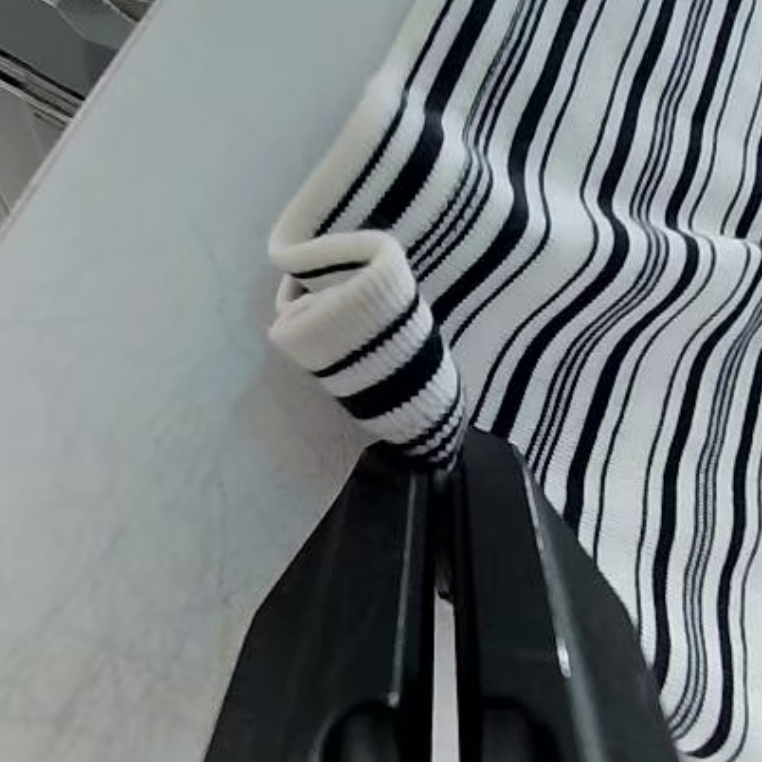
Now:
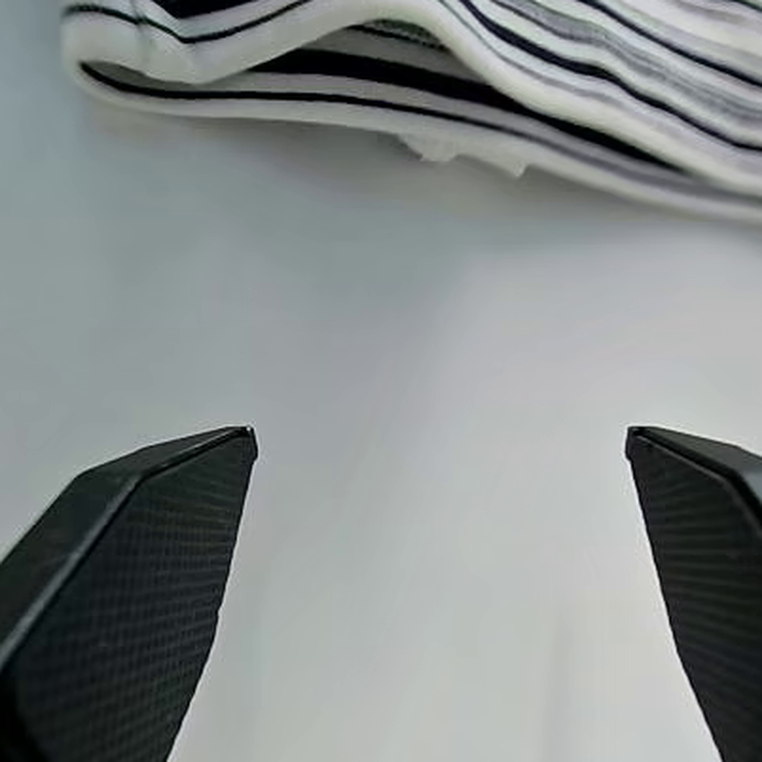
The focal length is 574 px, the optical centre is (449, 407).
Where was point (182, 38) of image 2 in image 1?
moved
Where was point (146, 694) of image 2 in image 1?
on the gripper
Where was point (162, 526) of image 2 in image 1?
on the gripper
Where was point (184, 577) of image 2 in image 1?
on the gripper
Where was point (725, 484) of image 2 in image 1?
on the gripper
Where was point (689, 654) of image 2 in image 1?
on the gripper
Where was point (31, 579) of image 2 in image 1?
on the gripper
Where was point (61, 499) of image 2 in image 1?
on the gripper
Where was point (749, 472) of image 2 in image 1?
on the gripper
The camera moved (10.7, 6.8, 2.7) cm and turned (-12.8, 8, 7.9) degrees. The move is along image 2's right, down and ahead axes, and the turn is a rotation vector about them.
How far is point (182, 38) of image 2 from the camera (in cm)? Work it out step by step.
Same point in image 1: it moved, so can't triangulate
Depth ≈ 12.0 cm
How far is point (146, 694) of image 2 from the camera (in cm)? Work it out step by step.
Same point in image 1: it moves with the camera, so can't triangulate
Depth ≈ 6.8 cm
